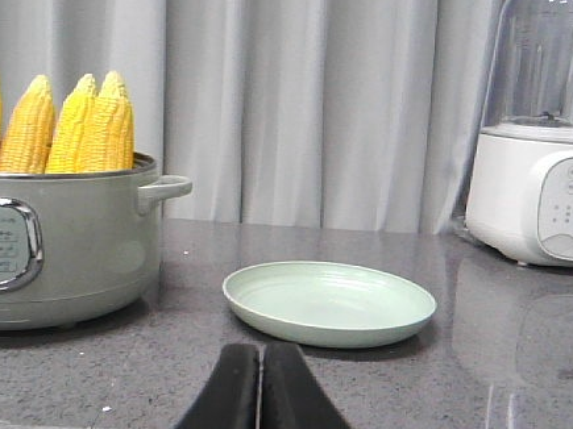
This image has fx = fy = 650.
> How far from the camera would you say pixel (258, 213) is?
approx. 1033 millimetres
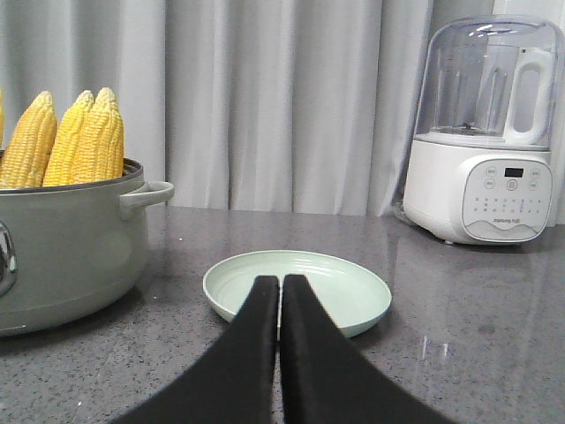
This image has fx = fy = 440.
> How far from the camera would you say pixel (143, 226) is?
approx. 455 millimetres
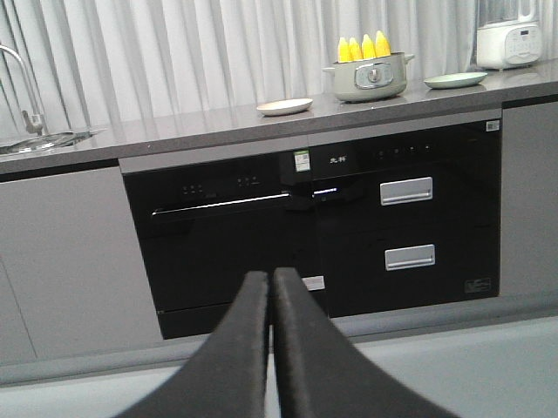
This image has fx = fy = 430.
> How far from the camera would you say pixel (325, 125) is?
approx. 1296 millimetres
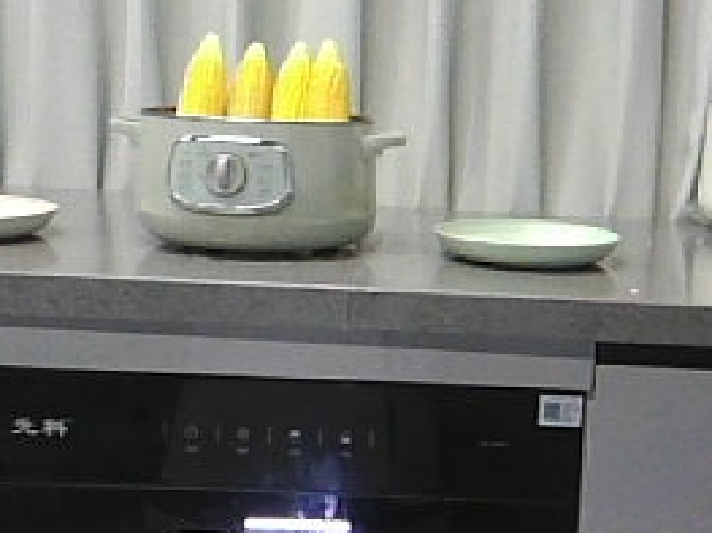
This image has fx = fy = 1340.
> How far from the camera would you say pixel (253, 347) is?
approx. 1238 millimetres
